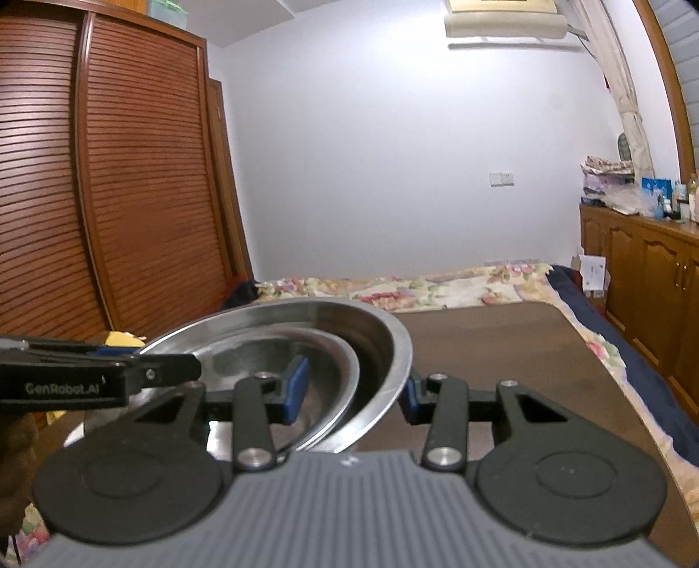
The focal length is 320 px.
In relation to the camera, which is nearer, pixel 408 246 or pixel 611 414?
pixel 611 414

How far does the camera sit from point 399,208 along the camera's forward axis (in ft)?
6.904

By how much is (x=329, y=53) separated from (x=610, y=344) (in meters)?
2.339

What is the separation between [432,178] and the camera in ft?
6.537

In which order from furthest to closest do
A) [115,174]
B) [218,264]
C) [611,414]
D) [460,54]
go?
1. [460,54]
2. [218,264]
3. [115,174]
4. [611,414]

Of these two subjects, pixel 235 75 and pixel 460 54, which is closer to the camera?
pixel 460 54

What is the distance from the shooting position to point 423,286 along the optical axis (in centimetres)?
137.0

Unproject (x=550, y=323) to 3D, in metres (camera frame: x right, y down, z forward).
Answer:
(0.254, 0.047, 0.355)

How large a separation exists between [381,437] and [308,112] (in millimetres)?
2264

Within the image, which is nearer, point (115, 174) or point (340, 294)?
point (115, 174)

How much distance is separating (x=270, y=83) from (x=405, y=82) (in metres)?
1.000

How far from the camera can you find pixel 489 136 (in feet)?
5.923

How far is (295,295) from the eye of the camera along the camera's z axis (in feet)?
4.743

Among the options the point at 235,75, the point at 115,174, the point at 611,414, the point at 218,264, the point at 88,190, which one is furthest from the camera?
the point at 235,75

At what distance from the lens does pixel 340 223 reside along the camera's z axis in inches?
87.90

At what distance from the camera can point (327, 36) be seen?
71.40 inches

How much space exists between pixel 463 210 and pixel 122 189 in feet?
6.265

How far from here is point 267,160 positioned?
87.30 inches

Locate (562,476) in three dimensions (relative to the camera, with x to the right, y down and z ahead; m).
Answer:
(0.037, 0.033, 0.040)

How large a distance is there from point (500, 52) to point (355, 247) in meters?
1.764

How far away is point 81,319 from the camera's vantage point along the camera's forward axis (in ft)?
2.322

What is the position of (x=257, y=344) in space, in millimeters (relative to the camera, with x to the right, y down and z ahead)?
(-60, 37, 198)

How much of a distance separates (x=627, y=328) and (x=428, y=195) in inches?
58.77
